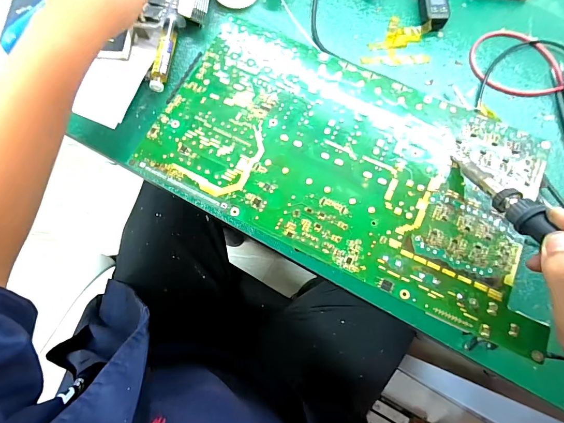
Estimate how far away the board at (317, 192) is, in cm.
28.7
